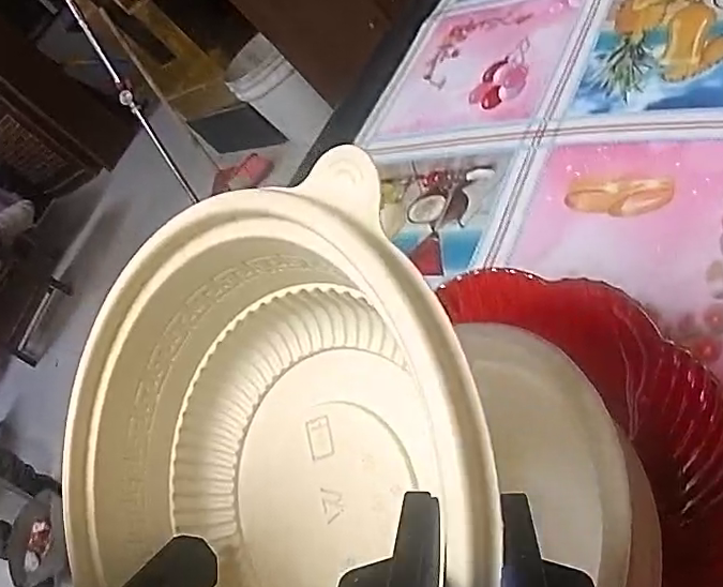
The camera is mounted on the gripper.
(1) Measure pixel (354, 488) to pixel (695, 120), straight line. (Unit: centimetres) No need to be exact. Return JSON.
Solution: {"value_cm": 23}
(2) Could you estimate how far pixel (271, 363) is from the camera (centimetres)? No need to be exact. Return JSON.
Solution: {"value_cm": 19}
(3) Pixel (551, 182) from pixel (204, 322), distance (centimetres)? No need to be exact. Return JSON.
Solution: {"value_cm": 19}
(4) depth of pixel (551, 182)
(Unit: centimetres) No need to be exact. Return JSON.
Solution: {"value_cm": 31}
